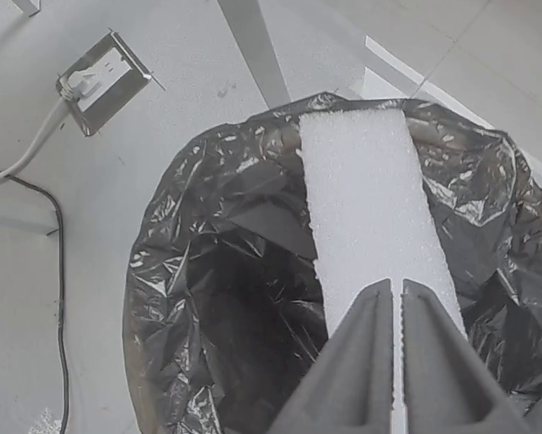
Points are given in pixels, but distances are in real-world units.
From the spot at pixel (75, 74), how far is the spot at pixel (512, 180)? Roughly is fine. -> Looks like 54 cm.
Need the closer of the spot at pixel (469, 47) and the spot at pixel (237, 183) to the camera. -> The spot at pixel (237, 183), I think.
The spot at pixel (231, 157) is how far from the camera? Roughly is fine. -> I'd say 17 cm.
